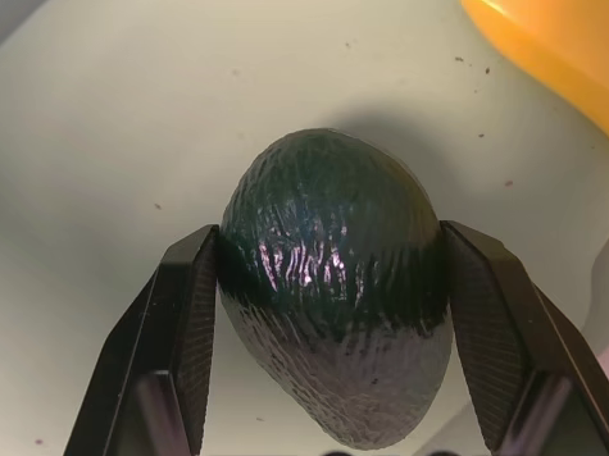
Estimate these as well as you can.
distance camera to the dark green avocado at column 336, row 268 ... 4.3 in
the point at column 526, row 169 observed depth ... 6.3 in
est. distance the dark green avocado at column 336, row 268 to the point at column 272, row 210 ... 0.7 in
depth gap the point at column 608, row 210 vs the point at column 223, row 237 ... 1.7 in
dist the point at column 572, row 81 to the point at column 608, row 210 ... 1.7 in
